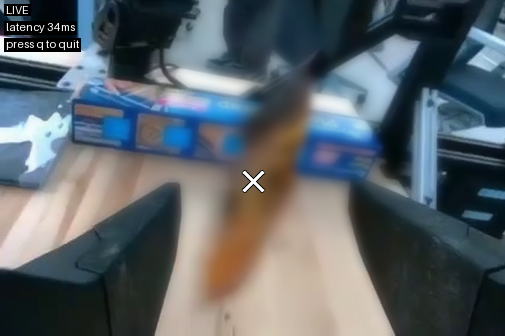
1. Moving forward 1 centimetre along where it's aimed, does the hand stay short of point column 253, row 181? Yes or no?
Yes
